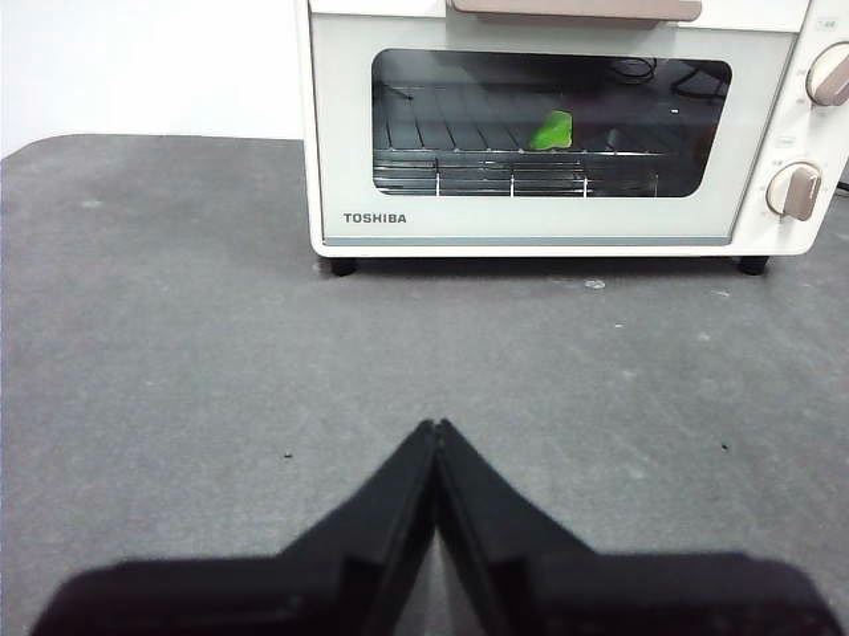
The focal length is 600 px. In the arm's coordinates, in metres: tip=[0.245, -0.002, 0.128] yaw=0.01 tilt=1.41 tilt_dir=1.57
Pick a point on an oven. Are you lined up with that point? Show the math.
Oven: pixel (330, 131)
Spot straight below the gripper: below the image
Error right in the image ≈ -0.062 m
Error up in the image ≈ 0.281 m
Image right, in the arm's axes = (cos(yaw), sin(yaw)) = (cos(0.01), sin(0.01)) = (1.000, 0.010)
Image up, in the arm's axes = (-sin(yaw), cos(yaw)) = (-0.010, 1.000)
Move = error right × image right + error up × image up = -0.062 × (1.000, 0.010) + 0.281 × (-0.010, 1.000) = (-0.065, 0.280) m
Goal = tip + move = (0.245, -0.002) + (-0.065, 0.280) = (0.180, 0.278) m
Length of the move = √((-0.065)² + 0.280²) = 0.287 m
Lined up (within 0.02 m)? 0.287 ≥ 0.02, so no
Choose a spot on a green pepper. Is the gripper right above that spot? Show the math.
Green pepper: pixel (553, 129)
Spot straight below the gripper: below the image
Error right in the image ≈ 0.076 m
Error up in the image ≈ 0.302 m
Image right, in the arm's axes = (cos(yaw), sin(yaw)) = (cos(0.01), sin(0.01)) = (1.000, 0.010)
Image up, in the arm's axes = (-sin(yaw), cos(yaw)) = (-0.010, 1.000)
Move = error right × image right + error up × image up = 0.076 × (1.000, 0.010) + 0.302 × (-0.010, 1.000) = (0.073, 0.303) m
Goal = tip + move = (0.245, -0.002) + (0.073, 0.303) = (0.318, 0.301) m
Length of the move = √(0.073² + 0.303²) = 0.312 m
Lined up (within 0.02 m)? 0.312 ≥ 0.02, so no
